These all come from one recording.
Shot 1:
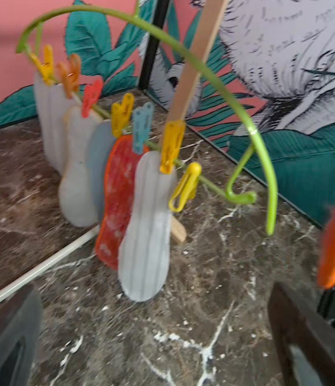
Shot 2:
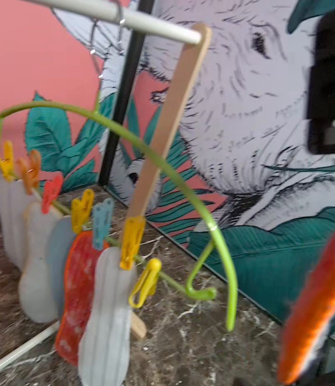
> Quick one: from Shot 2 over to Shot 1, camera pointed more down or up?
Down.
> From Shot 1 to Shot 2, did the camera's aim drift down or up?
Up.
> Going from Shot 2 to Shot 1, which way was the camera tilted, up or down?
Down.
